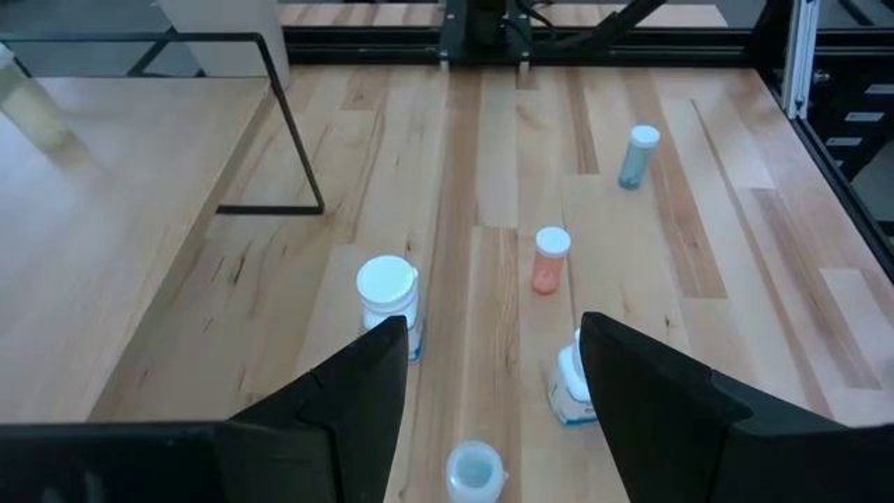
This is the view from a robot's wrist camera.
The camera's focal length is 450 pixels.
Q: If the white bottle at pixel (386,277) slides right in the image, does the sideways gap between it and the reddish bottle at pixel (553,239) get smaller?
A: yes
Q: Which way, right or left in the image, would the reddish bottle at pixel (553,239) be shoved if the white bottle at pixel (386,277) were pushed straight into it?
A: right
